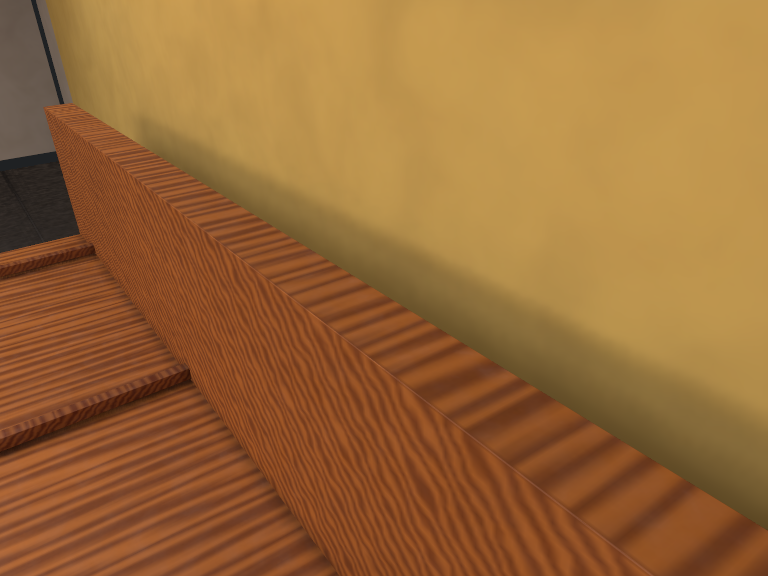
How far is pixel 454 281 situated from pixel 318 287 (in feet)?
1.432

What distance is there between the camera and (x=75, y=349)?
2.127 m

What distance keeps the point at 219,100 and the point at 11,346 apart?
1161 mm

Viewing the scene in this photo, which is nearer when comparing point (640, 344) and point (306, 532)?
point (640, 344)

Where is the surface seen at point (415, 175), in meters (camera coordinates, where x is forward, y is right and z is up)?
(1.400, 0.073, 0.261)

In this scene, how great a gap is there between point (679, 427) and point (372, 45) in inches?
40.04

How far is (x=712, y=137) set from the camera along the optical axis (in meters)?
0.826

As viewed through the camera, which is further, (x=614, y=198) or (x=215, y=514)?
(x=215, y=514)

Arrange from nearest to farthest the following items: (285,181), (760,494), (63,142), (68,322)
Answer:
(760,494) → (285,181) → (68,322) → (63,142)

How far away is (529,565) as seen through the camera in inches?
27.06

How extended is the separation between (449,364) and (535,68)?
54.6cm

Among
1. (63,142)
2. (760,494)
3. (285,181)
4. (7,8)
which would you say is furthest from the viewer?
(7,8)

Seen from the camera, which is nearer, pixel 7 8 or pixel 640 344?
pixel 640 344

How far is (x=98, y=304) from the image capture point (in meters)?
2.424

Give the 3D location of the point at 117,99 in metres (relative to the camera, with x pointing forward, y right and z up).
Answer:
(3.527, -1.555, 1.100)

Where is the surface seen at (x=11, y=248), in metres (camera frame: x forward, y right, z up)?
(4.225, -2.604, 0.276)

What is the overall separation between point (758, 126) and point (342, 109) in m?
1.022

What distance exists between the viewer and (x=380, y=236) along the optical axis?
5.267 feet

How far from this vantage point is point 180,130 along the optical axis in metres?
2.733

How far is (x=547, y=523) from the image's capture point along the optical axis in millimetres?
637

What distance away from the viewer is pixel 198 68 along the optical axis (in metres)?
2.321

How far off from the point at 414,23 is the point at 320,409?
0.801 meters

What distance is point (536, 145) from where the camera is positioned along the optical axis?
108.1 cm
